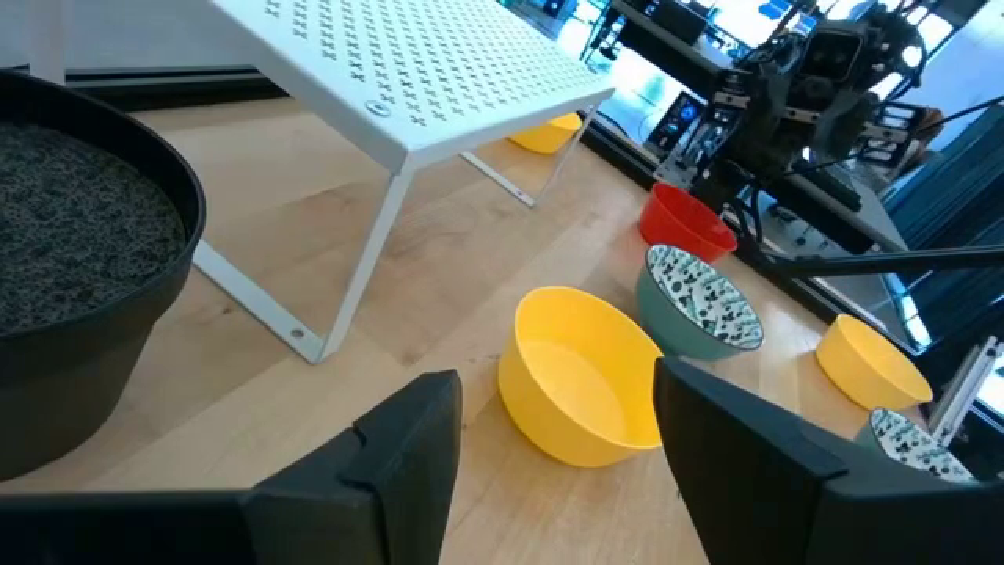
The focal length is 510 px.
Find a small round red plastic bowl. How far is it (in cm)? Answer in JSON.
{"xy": [684, 234], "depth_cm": 55.8}
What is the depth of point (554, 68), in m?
0.389
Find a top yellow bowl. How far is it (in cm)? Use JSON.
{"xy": [866, 366], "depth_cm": 52.5}
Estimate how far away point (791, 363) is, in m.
0.549
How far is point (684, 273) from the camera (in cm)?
47.2
